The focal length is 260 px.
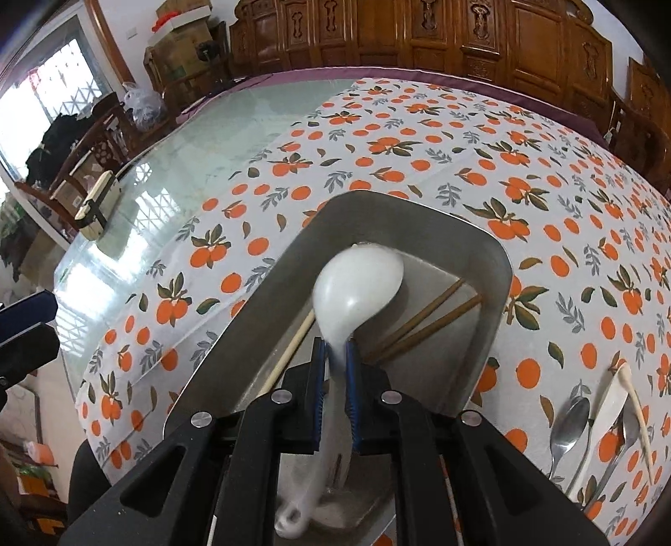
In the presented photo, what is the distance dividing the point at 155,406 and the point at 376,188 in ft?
0.958

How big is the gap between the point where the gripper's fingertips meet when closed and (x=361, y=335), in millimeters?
43

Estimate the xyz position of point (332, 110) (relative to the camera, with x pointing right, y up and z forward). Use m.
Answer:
(-0.003, 0.292, 0.366)

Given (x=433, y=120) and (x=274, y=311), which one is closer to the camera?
(x=274, y=311)

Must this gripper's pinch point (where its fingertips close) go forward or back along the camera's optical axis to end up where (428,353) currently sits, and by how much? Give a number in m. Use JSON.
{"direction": "forward", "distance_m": 0.025}

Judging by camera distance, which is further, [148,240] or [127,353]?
[148,240]

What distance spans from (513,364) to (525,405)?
31 millimetres

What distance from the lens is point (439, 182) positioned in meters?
0.231

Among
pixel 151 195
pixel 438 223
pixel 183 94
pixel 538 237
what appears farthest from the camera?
pixel 183 94

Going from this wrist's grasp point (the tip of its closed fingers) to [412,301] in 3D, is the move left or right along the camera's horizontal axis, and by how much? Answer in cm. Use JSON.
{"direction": "right", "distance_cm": 5.4}

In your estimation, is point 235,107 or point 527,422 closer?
point 527,422

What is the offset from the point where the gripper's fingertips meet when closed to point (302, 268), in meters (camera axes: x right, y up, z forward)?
(-0.022, 0.046, 0.039)

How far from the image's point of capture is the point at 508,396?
0.128m

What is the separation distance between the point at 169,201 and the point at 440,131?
41.5cm

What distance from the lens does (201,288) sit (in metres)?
0.220

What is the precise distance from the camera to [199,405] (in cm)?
12.7

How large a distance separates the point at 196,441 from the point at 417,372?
0.431 ft

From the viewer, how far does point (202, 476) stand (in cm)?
4.7

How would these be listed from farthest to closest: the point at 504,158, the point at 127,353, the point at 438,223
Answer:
the point at 504,158 → the point at 127,353 → the point at 438,223

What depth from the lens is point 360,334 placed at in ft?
0.558

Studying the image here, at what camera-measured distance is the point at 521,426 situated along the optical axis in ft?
0.379

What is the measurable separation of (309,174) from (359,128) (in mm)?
120

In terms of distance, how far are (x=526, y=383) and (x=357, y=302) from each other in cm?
13.2

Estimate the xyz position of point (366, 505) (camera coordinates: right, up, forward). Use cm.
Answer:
(2.0, -13.5, 11.3)

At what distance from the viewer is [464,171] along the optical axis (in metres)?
0.235

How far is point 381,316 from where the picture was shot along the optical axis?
173 mm

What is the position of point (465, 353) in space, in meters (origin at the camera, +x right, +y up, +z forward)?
(0.085, -0.046, 0.148)
